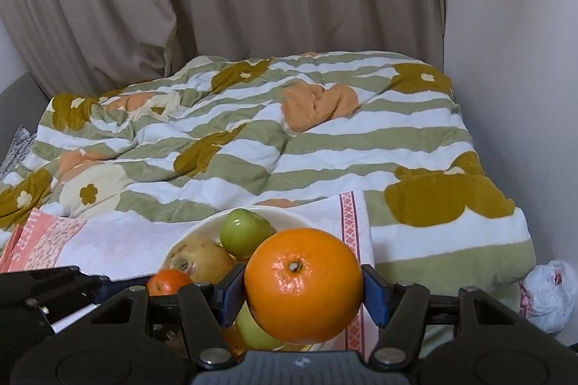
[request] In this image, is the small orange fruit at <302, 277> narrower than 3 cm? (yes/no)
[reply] No.
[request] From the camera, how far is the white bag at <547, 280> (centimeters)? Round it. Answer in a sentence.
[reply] The estimated depth of the white bag at <547, 280> from the camera is 46 cm.
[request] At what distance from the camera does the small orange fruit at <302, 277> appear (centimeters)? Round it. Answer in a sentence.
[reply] The distance between the lens and the small orange fruit at <302, 277> is 11 cm.
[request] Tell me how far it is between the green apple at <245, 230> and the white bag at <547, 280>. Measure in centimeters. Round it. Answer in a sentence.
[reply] The green apple at <245, 230> and the white bag at <547, 280> are 63 cm apart.
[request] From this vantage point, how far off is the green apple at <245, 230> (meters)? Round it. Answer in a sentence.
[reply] From where the picture was taken, the green apple at <245, 230> is about 0.29 m away.
